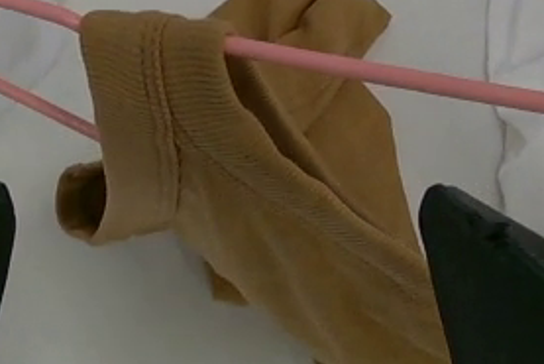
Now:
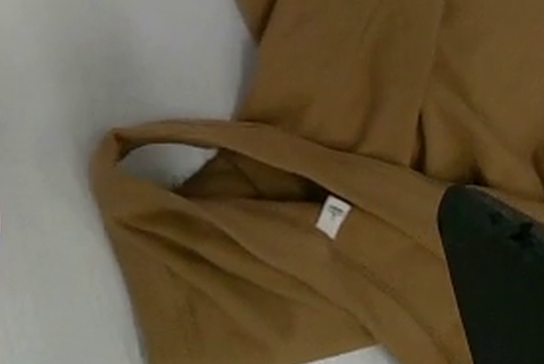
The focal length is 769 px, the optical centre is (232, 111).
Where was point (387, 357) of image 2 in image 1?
out of view
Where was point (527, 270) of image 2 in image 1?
on the gripper
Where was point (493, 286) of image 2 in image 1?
on the gripper
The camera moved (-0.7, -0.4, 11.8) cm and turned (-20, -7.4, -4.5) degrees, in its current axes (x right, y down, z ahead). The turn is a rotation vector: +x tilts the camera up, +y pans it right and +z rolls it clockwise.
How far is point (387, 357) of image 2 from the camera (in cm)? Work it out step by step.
In image 1: out of view, so can't triangulate
Depth by eye ~ 35.0 cm
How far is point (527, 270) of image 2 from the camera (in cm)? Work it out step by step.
In image 1: it moves with the camera, so can't triangulate
Depth by eye ~ 11.2 cm
